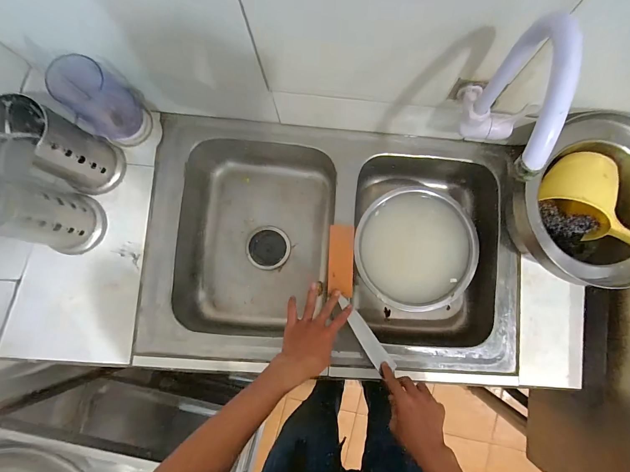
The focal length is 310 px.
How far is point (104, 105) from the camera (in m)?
0.515
